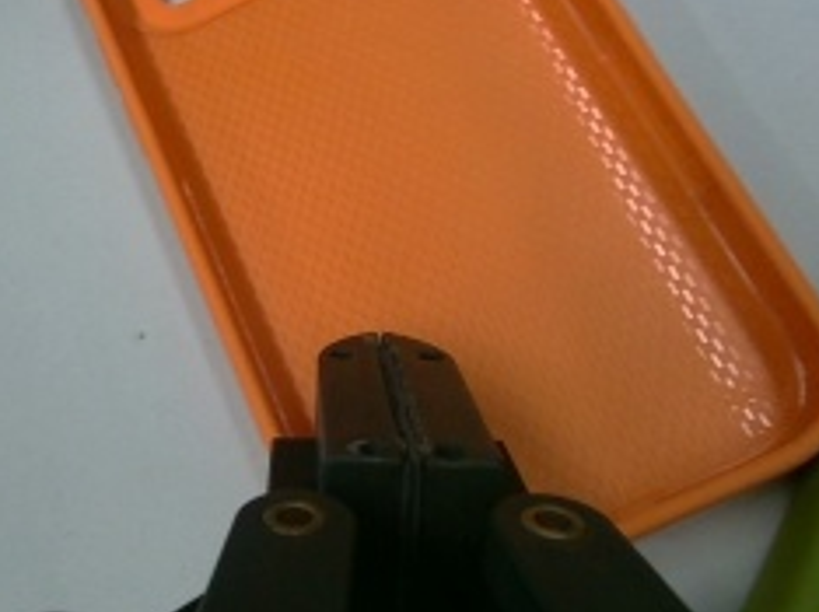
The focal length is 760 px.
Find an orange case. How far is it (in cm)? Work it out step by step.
Position in the image: (446, 176)
Opposite edges: (204, 286), (669, 91)
Span in pixels = √((669 - 204)² + (286 - 91)²) = 504 px
Physical span ≈ 7.6 cm
Depth = focal length × physical span / span in pixels = 760 × 7.6 / 504 = 11.5 cm
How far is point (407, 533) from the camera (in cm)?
7.2
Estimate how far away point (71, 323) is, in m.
0.128
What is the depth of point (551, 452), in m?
0.108
